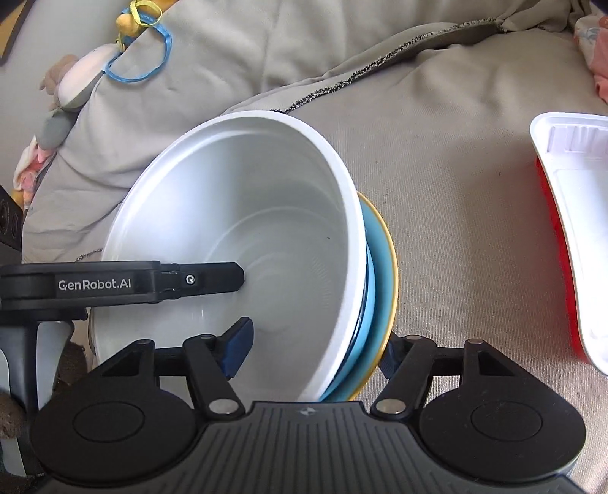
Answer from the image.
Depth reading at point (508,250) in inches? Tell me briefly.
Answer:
6 in from the camera.
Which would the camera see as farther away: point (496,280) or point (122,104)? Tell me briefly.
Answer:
Point (122,104) is further away.
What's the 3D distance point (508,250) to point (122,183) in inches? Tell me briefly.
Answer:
Estimated: 29 in.
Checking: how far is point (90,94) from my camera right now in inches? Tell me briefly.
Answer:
Close to 16 in.
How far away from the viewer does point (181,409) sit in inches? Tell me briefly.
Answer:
It's 2 in away.
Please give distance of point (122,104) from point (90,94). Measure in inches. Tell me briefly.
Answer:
4 in or so.
